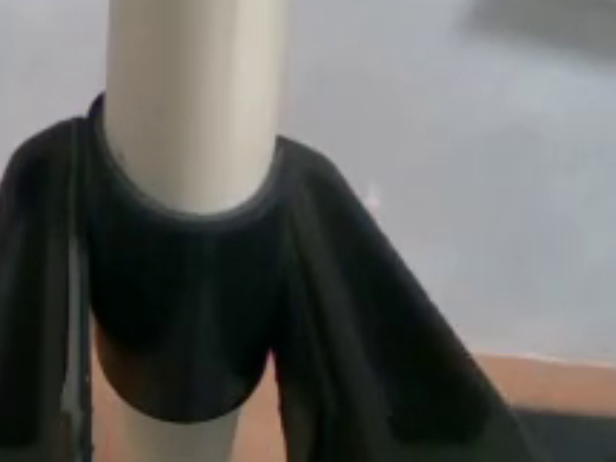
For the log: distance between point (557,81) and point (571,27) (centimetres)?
4.7 cm
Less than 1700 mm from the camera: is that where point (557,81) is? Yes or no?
yes
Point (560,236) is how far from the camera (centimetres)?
90.2 cm
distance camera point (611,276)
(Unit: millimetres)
965 mm
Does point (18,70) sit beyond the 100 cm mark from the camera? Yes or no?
no
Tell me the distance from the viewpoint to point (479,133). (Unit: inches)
31.2 in
